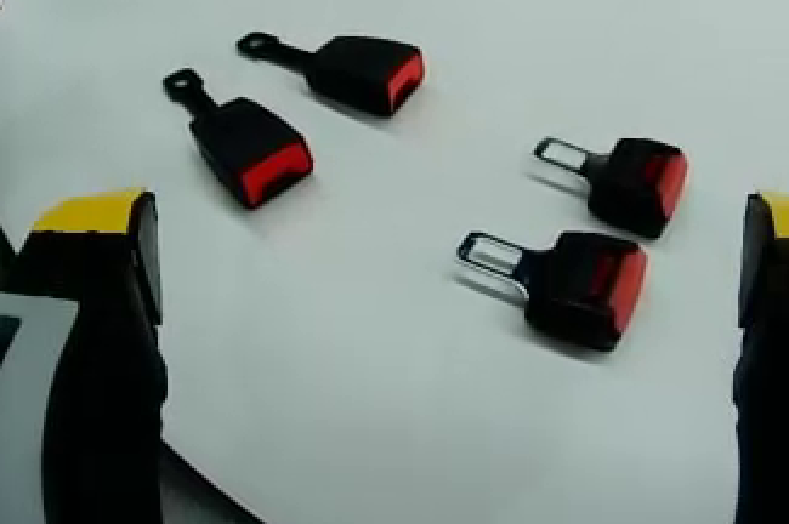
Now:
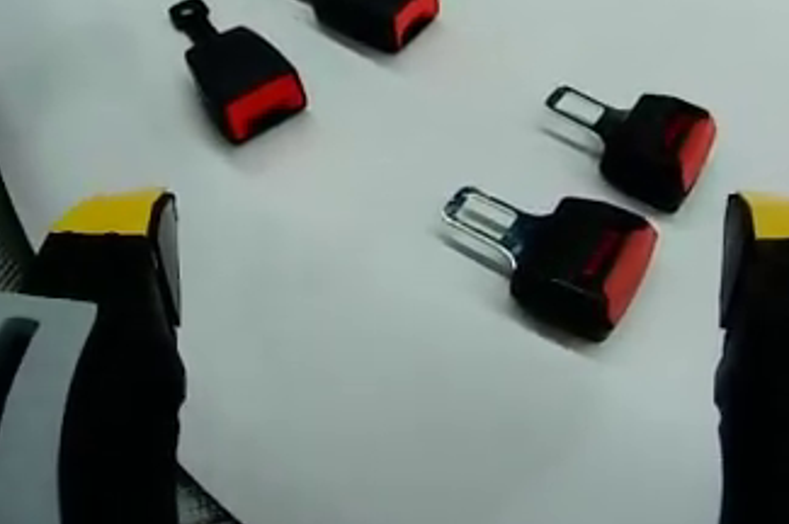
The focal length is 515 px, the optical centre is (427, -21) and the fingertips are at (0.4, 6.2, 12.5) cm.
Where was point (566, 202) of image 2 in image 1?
[565, 236]
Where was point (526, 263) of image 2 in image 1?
[537, 291]
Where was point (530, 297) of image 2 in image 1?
[543, 319]
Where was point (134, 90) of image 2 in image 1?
[134, 151]
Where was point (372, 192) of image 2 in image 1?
[386, 244]
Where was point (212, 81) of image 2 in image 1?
[221, 151]
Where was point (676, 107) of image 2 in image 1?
[650, 148]
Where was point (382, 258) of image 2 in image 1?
[403, 300]
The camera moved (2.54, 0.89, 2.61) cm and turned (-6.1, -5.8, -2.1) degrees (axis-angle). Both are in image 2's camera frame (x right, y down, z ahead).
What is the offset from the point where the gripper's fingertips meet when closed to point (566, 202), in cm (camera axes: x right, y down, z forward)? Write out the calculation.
Same point in image 1: (565, 236)
Lens distortion: too large to triangulate
Depth by eye ≈ 19.4 cm
Right of the camera ≈ 5.8 cm
Down from the camera ≈ 9.3 cm
From the fingertips = (right, down, depth) − fingertips = (5.8, 9.3, 19.4) − (0.4, 6.2, 12.5) = (5.4, 3.1, 6.9) cm
If I closed now, would that point be between the fingertips? no
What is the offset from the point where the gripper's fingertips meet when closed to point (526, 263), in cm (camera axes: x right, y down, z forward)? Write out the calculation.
Same point in image 1: (537, 291)
Lens distortion: too large to triangulate
Depth by eye ≈ 17.4 cm
Right of the camera ≈ 3.8 cm
Down from the camera ≈ 11.0 cm
From the fingertips = (right, down, depth) − fingertips = (3.8, 11.0, 17.4) − (0.4, 6.2, 12.5) = (3.4, 4.8, 4.9) cm
If I closed now, would that point be between the fingertips? no
